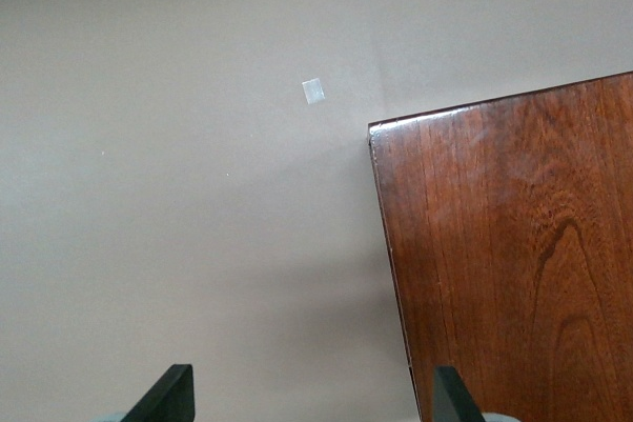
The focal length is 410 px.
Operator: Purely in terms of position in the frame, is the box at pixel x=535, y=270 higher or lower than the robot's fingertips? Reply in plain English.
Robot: The box at pixel x=535, y=270 is higher in the frame.
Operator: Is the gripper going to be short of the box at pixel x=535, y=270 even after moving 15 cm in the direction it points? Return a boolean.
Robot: true
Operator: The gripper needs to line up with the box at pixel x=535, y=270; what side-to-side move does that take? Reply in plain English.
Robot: The lateral offset of the box at pixel x=535, y=270 from the gripper fingertips is 18.4 cm to the right.
